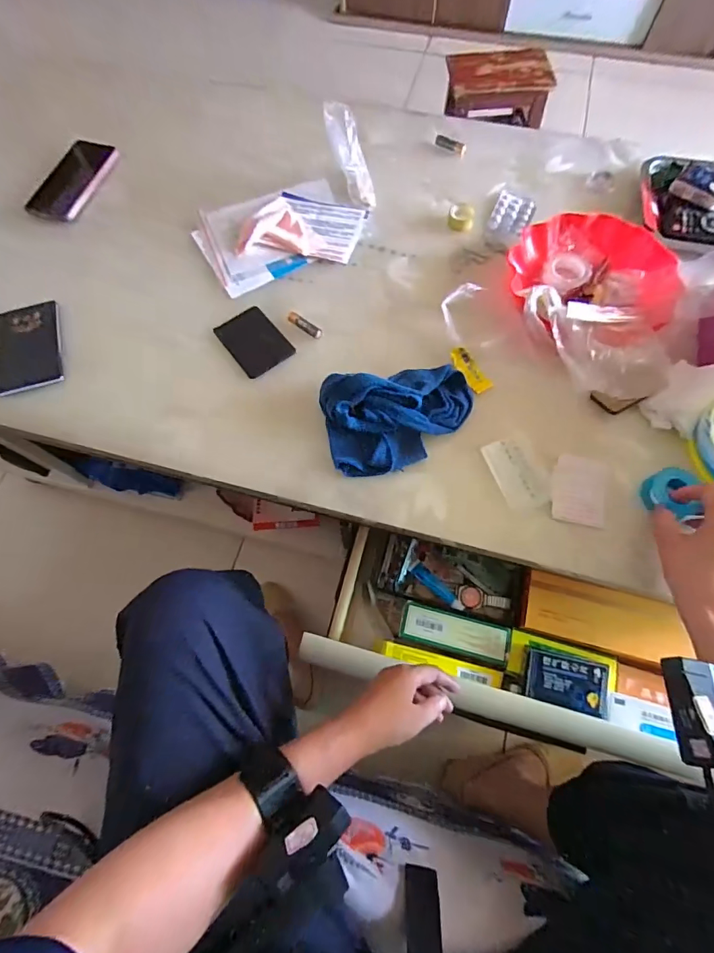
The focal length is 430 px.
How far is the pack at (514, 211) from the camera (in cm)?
61.6
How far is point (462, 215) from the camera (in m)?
0.596
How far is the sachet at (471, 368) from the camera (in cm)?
50.9
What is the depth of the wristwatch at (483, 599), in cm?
61.2
